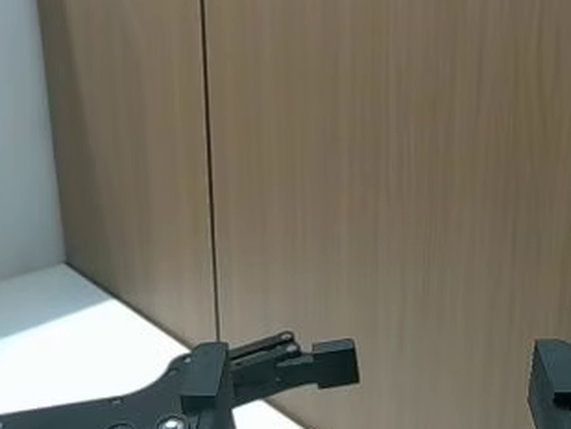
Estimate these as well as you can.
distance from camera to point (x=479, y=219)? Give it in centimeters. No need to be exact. Roughly 44 centimeters from the viewpoint.
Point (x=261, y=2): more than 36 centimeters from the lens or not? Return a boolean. true
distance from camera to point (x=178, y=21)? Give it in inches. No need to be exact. The camera is 26 inches from point (x=178, y=21).
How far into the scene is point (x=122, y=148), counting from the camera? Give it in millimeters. Close to 796 millimeters.
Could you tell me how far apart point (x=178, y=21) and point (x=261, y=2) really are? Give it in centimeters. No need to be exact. The distance is about 12 centimeters.
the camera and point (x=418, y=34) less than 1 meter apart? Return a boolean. true
